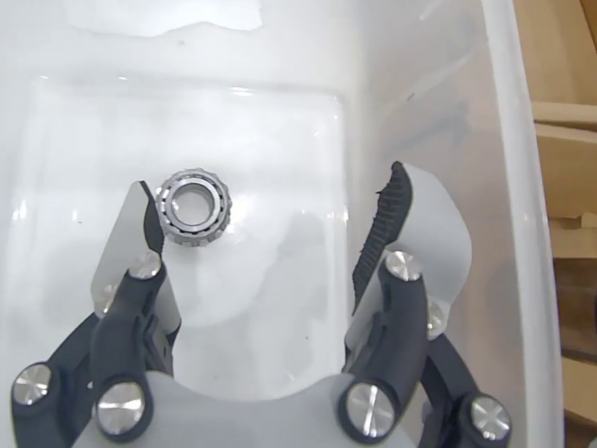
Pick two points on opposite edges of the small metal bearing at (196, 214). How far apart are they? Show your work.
Real size ≈ 3.7 cm
Edge pixels: (186, 170), (203, 245)
Size in the image = sqrt((203 - 186)^2 + (245 - 170)^2) = 77 px
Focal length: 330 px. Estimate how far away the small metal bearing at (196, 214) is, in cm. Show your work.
Distance = focal length * real size / size in the image = 330 * 3.7 / 77 = 15.9 cm
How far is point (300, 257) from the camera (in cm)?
17.3
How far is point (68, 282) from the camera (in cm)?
15.4
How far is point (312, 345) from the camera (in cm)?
16.6
